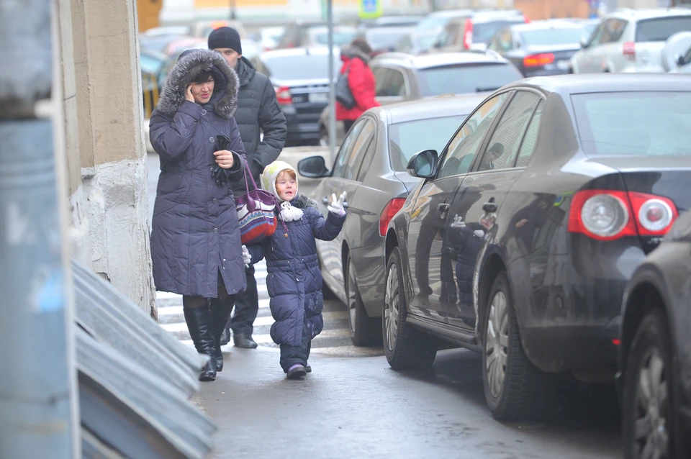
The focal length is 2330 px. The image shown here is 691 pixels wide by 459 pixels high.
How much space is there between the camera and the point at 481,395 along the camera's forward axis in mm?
12570

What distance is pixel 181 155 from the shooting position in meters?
13.5

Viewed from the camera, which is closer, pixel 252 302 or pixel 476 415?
pixel 476 415

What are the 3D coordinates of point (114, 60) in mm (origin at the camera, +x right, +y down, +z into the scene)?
(-1471, -1081, 14844)

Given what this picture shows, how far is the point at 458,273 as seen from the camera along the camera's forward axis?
39.2 ft

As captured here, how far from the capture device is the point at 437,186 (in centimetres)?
1324

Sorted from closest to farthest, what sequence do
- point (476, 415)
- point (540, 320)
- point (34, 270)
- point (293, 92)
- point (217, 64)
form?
point (34, 270), point (540, 320), point (476, 415), point (217, 64), point (293, 92)

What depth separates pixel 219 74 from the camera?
13758mm

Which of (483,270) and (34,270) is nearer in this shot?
(34,270)

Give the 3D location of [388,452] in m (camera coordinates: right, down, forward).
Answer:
(0.18, 0.93, 9.70)

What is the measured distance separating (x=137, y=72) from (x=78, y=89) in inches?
42.0

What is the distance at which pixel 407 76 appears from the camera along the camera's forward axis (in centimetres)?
2822

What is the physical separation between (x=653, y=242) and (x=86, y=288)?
219cm

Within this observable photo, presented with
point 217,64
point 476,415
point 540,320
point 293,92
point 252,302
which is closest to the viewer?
point 540,320

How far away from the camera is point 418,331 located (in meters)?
14.1

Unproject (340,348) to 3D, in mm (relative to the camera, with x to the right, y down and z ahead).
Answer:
(-35, 887, 17328)

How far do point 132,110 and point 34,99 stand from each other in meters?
9.10

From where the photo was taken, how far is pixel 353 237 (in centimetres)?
1667

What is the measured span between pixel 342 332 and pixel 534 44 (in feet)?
105

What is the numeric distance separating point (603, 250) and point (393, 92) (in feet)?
69.5

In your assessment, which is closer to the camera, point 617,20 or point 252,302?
point 252,302

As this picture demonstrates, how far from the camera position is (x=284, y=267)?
46.1 feet

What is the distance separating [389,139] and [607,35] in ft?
96.4
